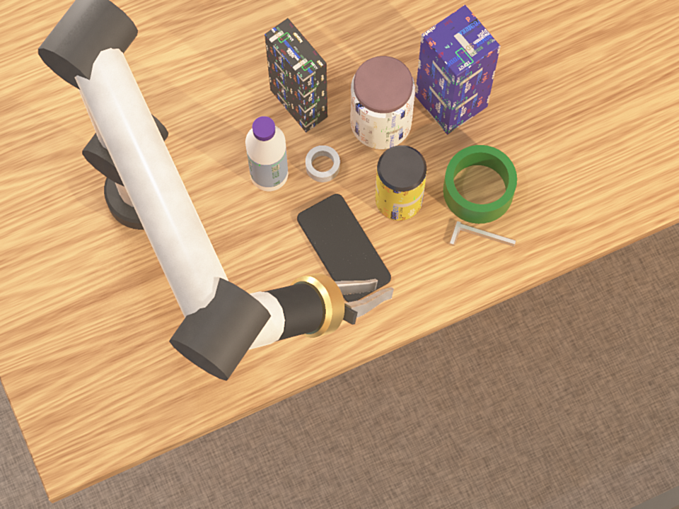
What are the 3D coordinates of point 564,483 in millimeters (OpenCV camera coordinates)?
(426, 434, 3032)

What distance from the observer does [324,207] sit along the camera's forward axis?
221.9 centimetres

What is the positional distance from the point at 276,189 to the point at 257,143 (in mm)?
143

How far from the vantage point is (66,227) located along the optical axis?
7.280 feet

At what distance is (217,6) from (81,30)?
605 millimetres

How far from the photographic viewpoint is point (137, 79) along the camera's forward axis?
229.0 centimetres

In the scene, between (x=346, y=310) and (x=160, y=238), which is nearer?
(x=160, y=238)

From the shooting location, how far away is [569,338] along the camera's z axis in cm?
312.2

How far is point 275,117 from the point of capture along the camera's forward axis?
2271mm

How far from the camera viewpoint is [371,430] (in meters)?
3.065

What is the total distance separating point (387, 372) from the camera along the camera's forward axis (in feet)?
10.174

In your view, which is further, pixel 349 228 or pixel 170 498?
pixel 170 498

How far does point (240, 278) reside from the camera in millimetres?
2195

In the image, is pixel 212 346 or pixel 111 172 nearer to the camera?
pixel 212 346

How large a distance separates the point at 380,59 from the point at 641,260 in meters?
1.190

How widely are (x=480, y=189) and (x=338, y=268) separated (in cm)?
23.1

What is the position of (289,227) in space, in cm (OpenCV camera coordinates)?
(-6.9, -3.7, 221.8)
